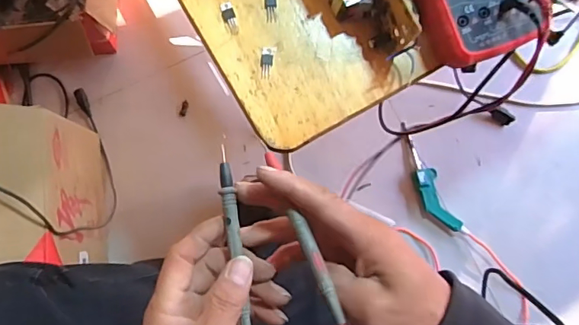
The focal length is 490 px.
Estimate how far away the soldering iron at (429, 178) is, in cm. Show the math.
Edges: (405, 136), (455, 233)
Real size across the line of sight ≈ 21.0 cm
Size in the image = √((455 − 405)² + (233 − 136)²) = 109 px
Depth = focal length × real size ÷ size in the image = 490 × 21.0 ÷ 109 = 94.4 cm
